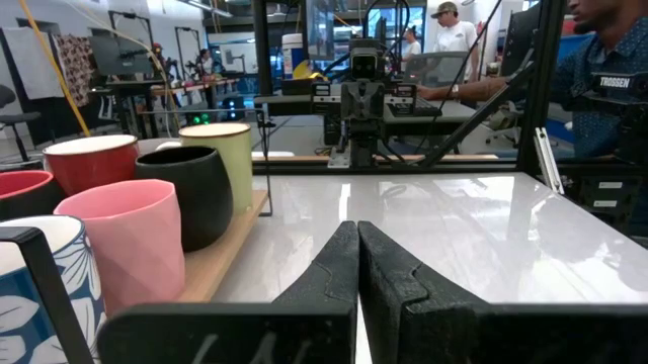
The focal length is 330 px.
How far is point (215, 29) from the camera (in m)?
4.299
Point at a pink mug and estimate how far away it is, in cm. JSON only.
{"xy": [138, 210], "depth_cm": 25.1}
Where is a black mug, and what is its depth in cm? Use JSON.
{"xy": [187, 166], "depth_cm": 34.2}
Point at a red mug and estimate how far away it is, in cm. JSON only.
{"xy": [91, 162], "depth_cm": 35.7}
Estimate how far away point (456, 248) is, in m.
0.448
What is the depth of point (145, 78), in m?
3.896
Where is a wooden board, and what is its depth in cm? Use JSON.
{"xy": [208, 262], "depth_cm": 35.5}
